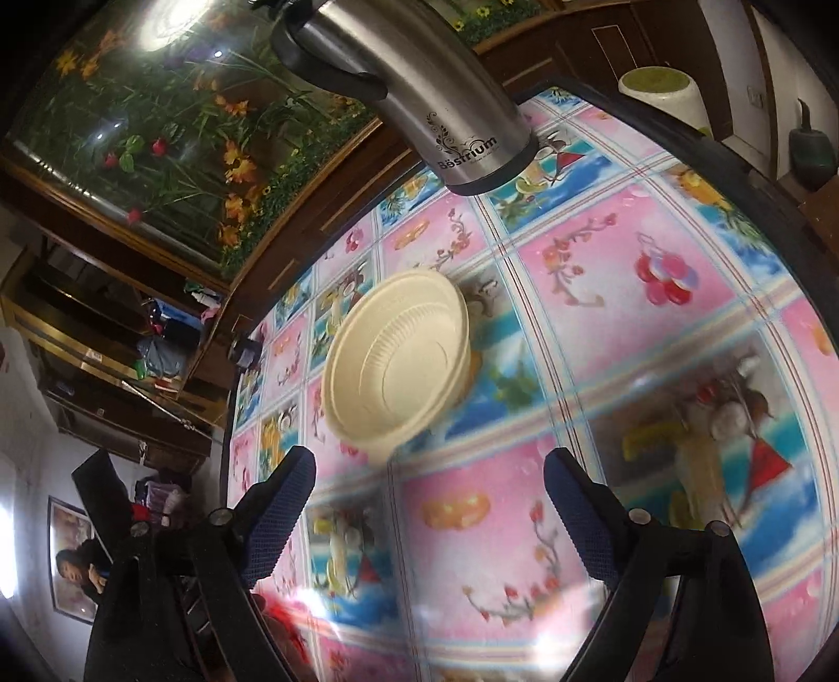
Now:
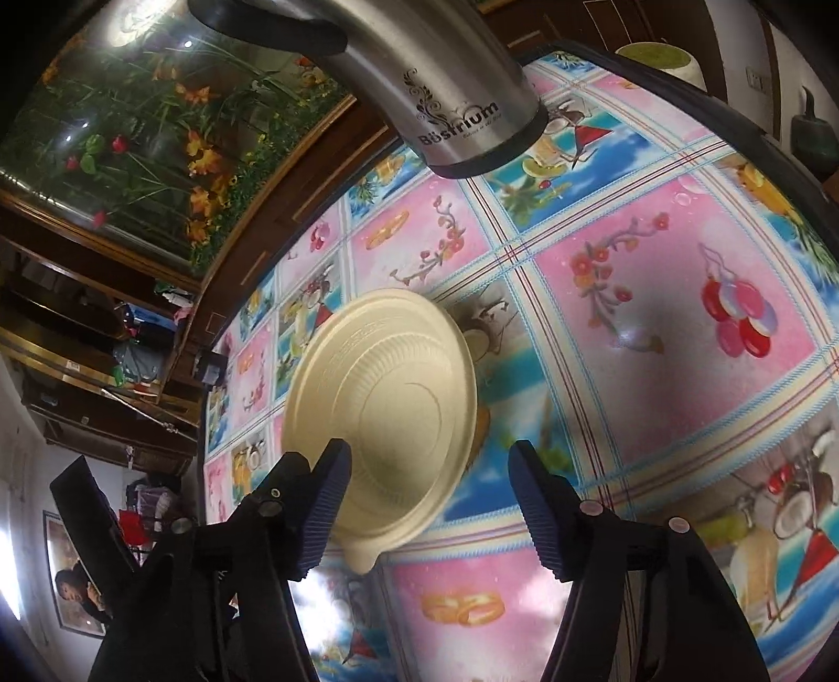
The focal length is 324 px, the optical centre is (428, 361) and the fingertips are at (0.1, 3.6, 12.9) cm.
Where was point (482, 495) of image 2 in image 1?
[474, 415]
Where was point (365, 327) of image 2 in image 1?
[392, 301]
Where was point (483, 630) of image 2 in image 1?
[473, 532]
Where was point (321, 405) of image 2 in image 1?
[353, 366]
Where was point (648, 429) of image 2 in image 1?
[595, 358]
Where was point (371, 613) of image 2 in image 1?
[380, 535]
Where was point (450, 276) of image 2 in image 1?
[458, 266]
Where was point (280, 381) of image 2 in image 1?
[316, 355]
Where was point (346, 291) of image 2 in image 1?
[377, 280]
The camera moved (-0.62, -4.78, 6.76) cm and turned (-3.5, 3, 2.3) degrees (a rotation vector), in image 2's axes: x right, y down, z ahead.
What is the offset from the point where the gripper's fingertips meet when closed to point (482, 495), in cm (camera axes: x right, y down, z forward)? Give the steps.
Same point in image 1: (474, 415)
Lens distortion: too large to triangulate
Depth by eye ≈ 15.8 cm
Right of the camera ≈ 2.8 cm
Down from the camera ≈ 7.0 cm
Offset = (right, down, depth) - fingertips = (2.8, 7.0, 15.8) - (0.1, 3.6, 12.9) = (2.7, 3.4, 2.9) cm
Would the fingertips close on that exact spot? no
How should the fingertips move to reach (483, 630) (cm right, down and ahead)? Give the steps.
Same point in image 1: (473, 532)
Lens distortion: too large to triangulate
Depth by eye ≈ 12.8 cm
Right of the camera ≈ 3.0 cm
Down from the camera ≈ 14.6 cm
Offset = (right, down, depth) - fingertips = (3.0, 14.6, 12.8) - (0.1, 3.6, 12.9) = (2.9, 11.0, -0.1) cm
Would the fingertips close on that exact spot? no
